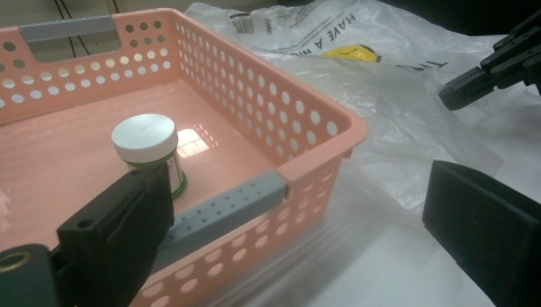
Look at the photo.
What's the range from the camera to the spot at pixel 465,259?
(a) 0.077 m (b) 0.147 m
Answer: a
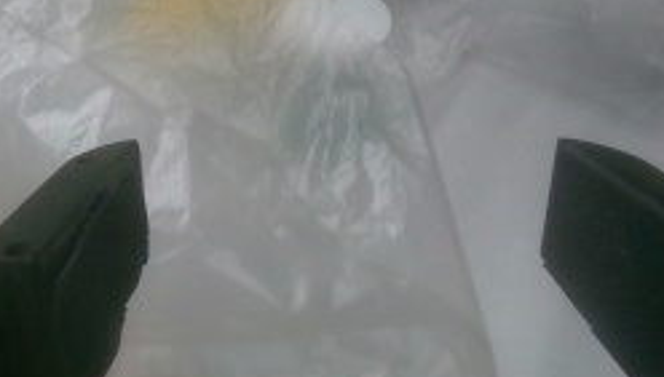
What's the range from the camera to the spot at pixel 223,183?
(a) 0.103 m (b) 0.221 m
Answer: b
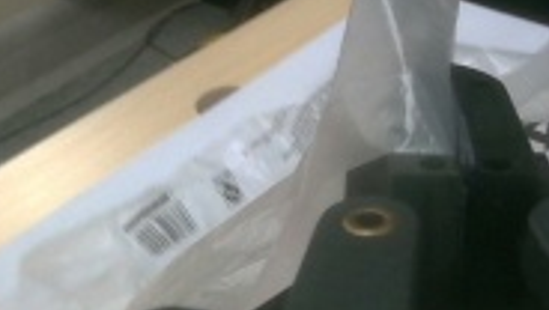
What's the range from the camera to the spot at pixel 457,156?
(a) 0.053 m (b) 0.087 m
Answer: b
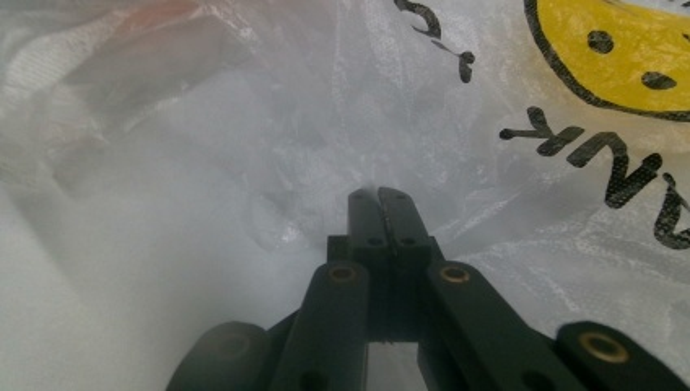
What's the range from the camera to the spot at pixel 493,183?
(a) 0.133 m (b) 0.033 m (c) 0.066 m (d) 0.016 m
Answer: a
